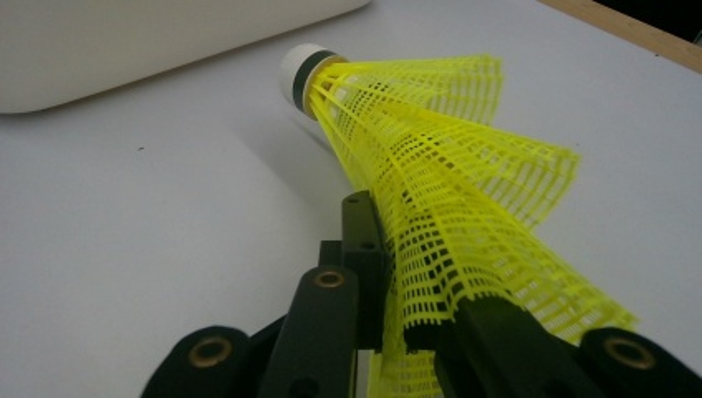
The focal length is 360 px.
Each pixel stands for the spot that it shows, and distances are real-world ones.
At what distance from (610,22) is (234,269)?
1.149 feet

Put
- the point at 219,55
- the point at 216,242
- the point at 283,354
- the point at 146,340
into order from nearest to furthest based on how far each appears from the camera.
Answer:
the point at 283,354 < the point at 146,340 < the point at 216,242 < the point at 219,55

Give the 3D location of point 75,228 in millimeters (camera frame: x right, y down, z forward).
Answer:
(-101, 11, 132)

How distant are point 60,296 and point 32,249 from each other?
2.3 cm

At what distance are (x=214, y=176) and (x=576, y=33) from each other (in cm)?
26.0

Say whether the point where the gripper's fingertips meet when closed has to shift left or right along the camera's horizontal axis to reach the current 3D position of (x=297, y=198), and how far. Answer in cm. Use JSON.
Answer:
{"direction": "left", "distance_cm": 3.1}

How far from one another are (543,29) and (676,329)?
0.205 meters

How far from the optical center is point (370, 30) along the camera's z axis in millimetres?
228

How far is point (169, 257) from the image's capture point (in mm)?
128

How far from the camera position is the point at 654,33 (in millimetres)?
298

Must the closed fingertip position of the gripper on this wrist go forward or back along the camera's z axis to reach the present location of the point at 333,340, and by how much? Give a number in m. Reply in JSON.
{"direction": "back", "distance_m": 0.059}

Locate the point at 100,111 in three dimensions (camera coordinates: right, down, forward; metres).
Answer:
(-0.117, -0.041, 0.167)

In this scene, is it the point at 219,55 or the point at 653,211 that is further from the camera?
the point at 219,55

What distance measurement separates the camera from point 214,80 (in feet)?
0.614

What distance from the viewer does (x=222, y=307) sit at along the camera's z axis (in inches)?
4.70

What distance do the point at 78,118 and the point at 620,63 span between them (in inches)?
12.24

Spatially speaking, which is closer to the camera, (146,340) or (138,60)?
(146,340)

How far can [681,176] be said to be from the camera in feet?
0.573

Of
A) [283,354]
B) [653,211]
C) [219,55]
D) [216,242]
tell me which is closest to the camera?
[283,354]

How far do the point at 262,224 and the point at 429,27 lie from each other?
0.179m

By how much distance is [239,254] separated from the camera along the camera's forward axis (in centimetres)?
13.1

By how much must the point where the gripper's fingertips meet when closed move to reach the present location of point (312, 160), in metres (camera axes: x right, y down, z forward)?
(-0.026, -0.024, 0.048)

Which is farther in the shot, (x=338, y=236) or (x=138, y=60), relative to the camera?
(x=138, y=60)

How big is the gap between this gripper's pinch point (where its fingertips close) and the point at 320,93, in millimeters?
45

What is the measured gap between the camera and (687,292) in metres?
0.138

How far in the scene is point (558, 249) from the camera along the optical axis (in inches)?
5.66

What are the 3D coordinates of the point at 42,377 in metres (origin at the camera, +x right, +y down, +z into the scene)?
(-0.089, 0.051, 0.103)
